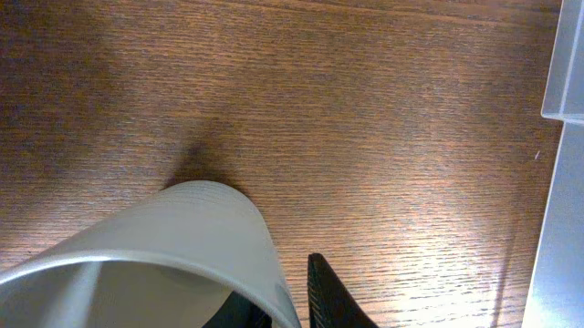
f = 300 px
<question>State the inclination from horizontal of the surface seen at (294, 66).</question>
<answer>~0 degrees</answer>
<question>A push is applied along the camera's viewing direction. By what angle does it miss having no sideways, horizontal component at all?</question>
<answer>~13 degrees</answer>
